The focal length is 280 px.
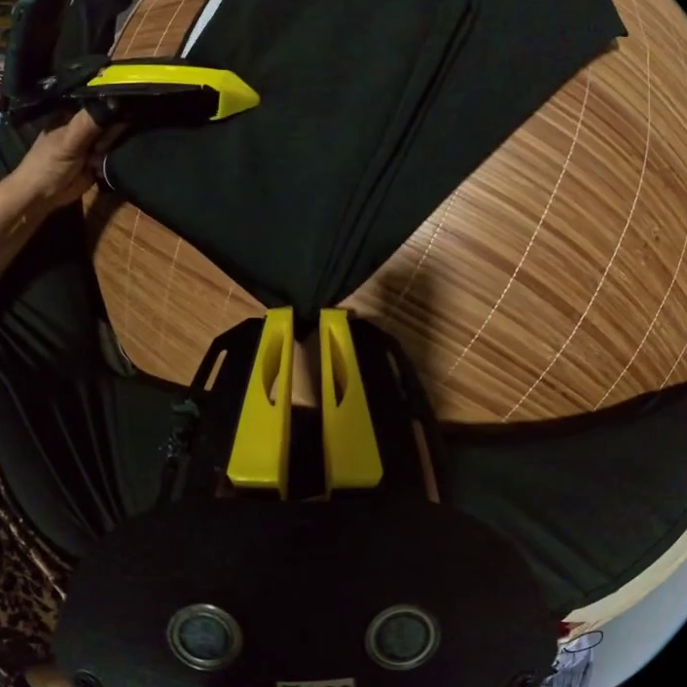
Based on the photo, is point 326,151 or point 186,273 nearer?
point 326,151

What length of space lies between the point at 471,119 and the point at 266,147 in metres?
0.136

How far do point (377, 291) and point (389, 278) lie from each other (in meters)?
0.013

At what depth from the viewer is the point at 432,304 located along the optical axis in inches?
7.39

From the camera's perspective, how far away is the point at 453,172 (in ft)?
0.477

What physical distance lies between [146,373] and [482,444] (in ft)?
1.276

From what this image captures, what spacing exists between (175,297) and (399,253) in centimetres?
21.9

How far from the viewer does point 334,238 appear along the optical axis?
0.169 meters

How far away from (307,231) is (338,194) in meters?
0.031

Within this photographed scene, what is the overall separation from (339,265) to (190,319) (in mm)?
170

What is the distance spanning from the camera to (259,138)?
0.494 feet

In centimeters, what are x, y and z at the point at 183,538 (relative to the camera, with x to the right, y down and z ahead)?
(-3.1, 4.1, 4.2)

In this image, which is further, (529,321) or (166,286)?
(166,286)

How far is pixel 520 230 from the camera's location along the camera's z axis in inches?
6.10

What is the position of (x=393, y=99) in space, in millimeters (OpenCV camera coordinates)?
(35, -145, 124)

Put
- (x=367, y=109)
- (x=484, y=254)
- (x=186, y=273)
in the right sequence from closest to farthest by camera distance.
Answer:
(x=367, y=109), (x=484, y=254), (x=186, y=273)

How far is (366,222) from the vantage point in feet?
0.529

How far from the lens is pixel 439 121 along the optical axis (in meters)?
0.129

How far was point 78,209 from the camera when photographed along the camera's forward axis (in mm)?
244

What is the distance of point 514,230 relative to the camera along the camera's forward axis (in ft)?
0.513

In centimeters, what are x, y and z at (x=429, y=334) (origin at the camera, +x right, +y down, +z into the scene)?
(6.3, -0.6, 19.5)

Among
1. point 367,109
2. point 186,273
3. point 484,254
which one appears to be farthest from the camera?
point 186,273
